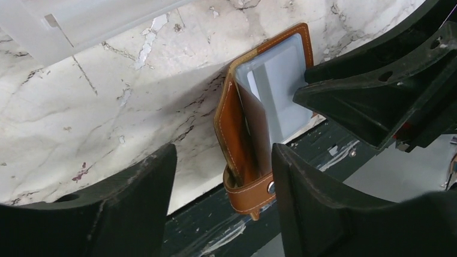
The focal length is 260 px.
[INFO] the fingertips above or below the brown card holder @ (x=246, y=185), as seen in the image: Above.
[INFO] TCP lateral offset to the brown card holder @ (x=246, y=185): 1.3 cm to the right.
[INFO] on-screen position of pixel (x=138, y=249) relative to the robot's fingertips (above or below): Below.
